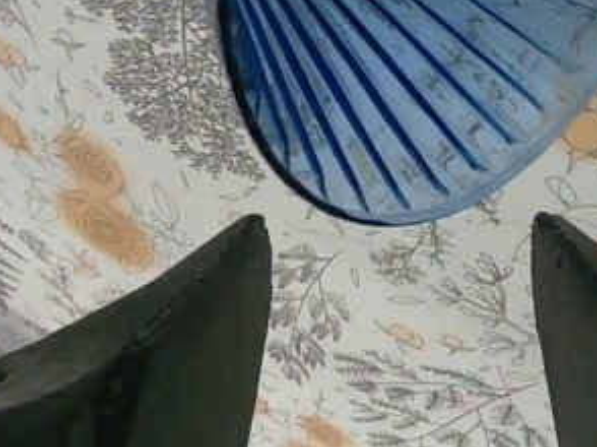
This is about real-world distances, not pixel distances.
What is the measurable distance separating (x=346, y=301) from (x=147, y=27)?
118 mm

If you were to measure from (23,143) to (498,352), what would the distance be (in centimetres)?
19.1

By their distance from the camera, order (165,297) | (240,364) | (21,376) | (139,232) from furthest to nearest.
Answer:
(139,232)
(240,364)
(165,297)
(21,376)

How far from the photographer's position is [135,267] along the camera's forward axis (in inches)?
13.71

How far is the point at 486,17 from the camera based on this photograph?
0.527 feet

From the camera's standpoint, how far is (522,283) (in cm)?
23.1

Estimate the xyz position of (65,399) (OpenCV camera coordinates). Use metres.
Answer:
(-0.019, 0.014, 0.071)

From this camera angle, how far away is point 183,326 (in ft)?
0.318

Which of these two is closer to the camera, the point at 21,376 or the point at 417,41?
the point at 21,376

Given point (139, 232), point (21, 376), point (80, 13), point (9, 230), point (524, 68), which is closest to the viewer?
point (21, 376)

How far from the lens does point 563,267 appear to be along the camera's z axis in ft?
0.382

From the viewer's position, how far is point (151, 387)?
0.282 feet

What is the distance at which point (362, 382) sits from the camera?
0.329m

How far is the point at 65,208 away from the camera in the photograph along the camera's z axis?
337 millimetres

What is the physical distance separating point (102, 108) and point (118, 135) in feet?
0.037

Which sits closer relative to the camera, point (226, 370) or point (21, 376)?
point (21, 376)

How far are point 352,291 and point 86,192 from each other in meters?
0.112

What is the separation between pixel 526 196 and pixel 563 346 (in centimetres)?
9.0

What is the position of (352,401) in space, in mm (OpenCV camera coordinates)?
(24, 74, 347)

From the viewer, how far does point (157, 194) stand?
293mm

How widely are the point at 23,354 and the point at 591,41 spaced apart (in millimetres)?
122

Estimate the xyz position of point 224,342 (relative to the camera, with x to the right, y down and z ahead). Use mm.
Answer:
(-10, 16, 116)

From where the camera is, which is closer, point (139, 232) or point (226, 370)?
point (226, 370)
